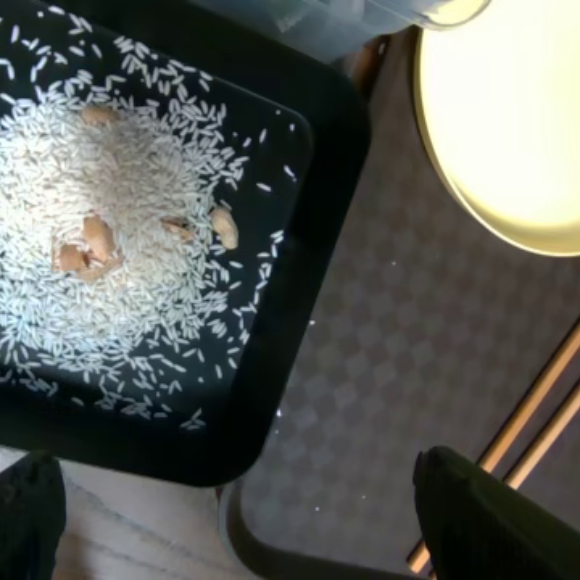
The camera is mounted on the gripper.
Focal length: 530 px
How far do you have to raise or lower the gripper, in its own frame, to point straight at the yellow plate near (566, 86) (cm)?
4.8 cm up.
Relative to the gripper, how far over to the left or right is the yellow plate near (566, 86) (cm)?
18.2 cm right.
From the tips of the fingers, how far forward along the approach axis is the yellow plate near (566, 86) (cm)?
23.5 cm.
